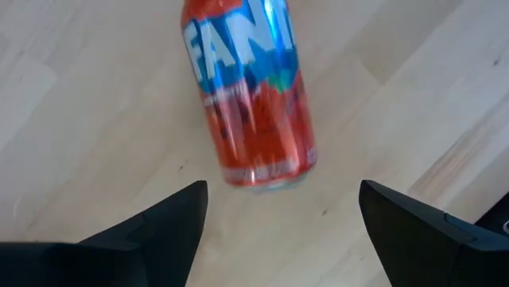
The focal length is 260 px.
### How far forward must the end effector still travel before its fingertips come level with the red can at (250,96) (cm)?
Approx. 3.8 centimeters.

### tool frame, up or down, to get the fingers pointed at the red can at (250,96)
Go up.

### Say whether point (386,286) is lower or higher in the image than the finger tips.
In the image, point (386,286) appears lower than the finger tips.

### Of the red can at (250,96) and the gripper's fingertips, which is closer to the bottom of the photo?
The gripper's fingertips are nearer the bottom of the photo than the red can at (250,96).

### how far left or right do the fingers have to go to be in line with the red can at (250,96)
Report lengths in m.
For the red can at (250,96): 0.013 meters left.

